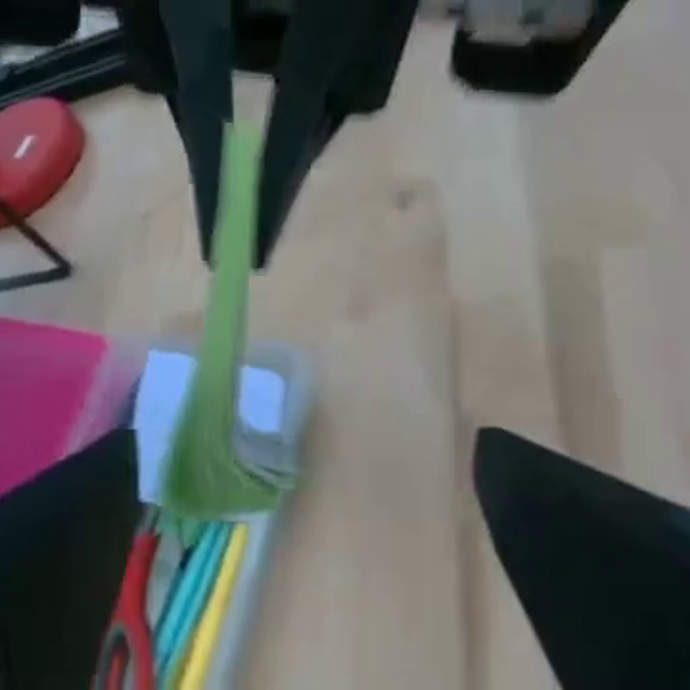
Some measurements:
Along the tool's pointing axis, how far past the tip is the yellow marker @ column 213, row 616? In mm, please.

roughly 134 millimetres

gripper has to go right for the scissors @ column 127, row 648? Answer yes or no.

no

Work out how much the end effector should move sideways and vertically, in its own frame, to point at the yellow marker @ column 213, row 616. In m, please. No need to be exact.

left 0.03 metres / down 0.16 metres

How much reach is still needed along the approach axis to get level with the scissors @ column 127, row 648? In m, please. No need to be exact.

roughly 0.13 metres

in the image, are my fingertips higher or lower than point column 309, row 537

higher

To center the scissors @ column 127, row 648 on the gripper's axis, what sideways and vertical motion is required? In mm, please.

left 72 millimetres / down 180 millimetres

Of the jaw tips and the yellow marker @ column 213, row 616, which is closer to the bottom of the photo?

the yellow marker @ column 213, row 616

